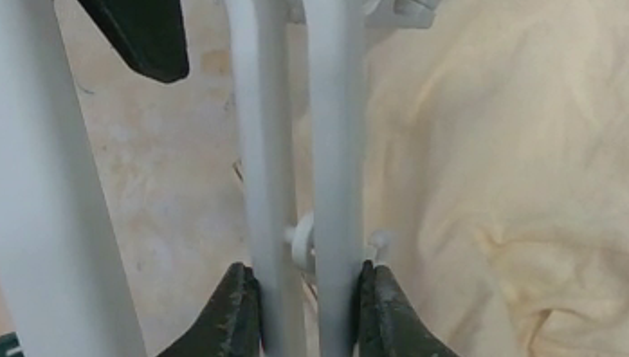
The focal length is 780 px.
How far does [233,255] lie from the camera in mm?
367

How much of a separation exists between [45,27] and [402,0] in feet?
0.235

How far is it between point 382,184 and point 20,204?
0.682 feet

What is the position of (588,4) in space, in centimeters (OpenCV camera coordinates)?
(11.0, -7.0, 31.4)

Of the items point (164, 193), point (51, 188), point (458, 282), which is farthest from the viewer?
point (164, 193)

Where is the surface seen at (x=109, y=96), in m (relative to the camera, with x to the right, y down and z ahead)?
(-0.110, -0.044, 0.417)

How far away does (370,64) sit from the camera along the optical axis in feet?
1.157

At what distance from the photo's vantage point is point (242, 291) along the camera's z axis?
128 mm

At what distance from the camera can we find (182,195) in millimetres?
385

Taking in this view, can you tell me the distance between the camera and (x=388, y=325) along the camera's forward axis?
110 millimetres

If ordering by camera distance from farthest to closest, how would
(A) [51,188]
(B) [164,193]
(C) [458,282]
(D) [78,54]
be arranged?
1. (D) [78,54]
2. (B) [164,193]
3. (C) [458,282]
4. (A) [51,188]

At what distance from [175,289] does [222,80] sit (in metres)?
0.105

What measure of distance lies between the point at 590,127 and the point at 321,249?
0.694 ft

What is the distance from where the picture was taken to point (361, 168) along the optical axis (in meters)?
0.123

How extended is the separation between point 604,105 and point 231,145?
0.171m

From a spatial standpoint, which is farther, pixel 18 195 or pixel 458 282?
pixel 458 282

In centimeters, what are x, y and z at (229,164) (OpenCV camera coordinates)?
(-4.1, -0.6, 37.6)

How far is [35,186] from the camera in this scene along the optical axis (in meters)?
0.148

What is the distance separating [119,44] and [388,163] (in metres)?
0.203

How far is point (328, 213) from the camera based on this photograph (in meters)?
0.124

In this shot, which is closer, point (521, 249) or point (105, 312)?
point (105, 312)

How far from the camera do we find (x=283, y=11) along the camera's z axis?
0.377 ft

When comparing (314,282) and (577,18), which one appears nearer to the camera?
(314,282)
